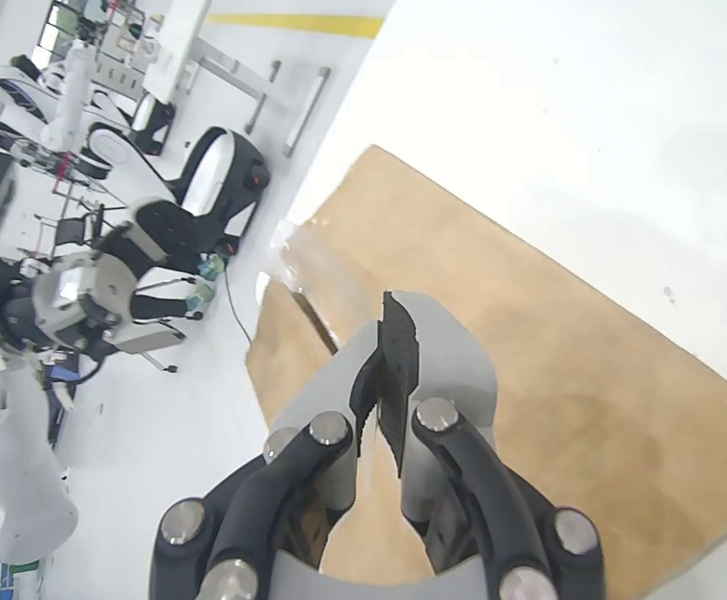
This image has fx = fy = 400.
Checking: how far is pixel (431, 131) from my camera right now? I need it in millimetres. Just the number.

507

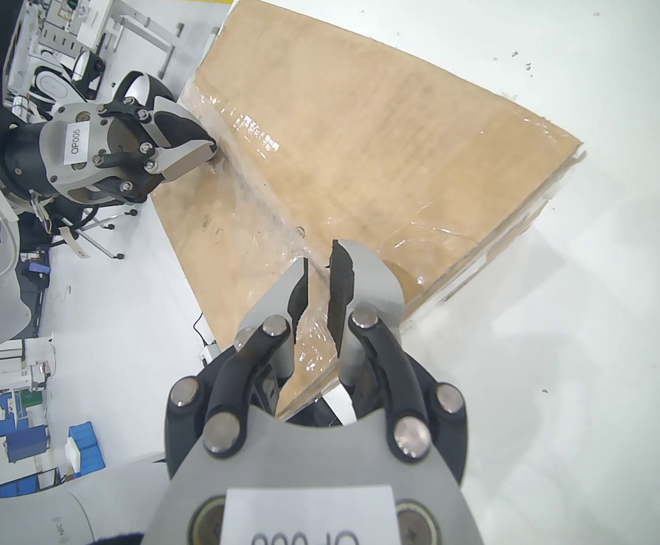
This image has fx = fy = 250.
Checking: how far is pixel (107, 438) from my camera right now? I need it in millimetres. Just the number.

2446

